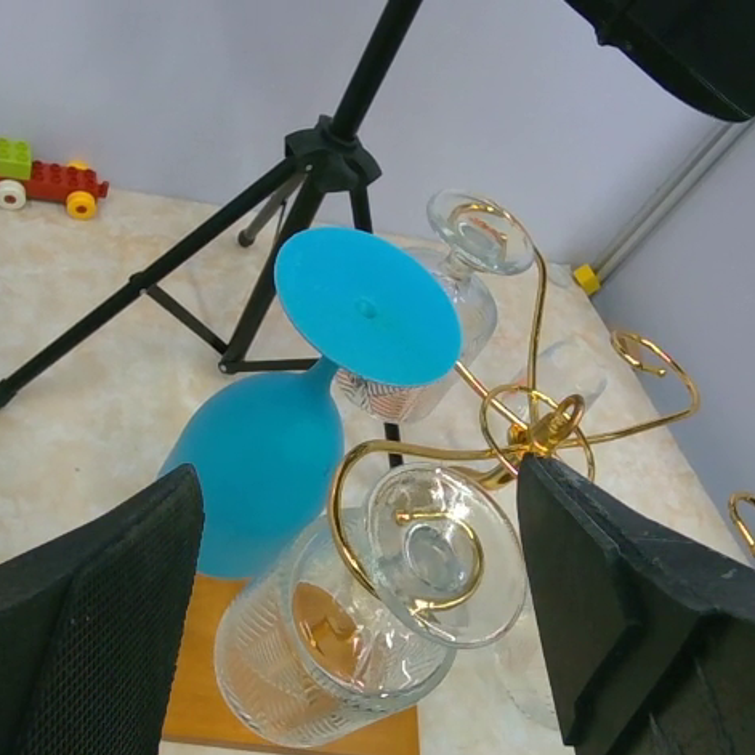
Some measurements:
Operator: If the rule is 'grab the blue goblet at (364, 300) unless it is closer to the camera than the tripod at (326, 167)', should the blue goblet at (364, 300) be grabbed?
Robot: No
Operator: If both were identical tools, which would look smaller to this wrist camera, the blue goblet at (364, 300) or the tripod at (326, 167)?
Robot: The tripod
